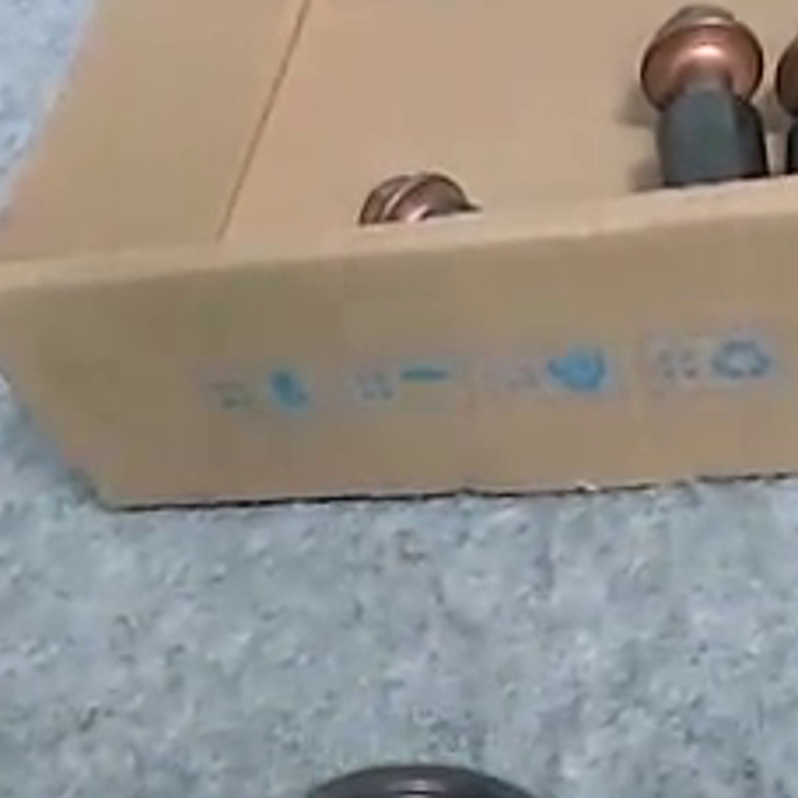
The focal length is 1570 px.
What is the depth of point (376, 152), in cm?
30.6
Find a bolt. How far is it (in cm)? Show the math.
Location: (701, 61)
Opposite edges: (646, 97), (754, 93)
Size in pixels = √((754 - 646)² + (97 - 93)²) = 108 px
Physical size ≈ 1.8 cm
Distance from the camera = focal length · physical size / size in pixels = 1570 · 1.8 / 108 = 26.2 cm
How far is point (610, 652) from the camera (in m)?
0.223
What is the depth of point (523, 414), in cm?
22.9
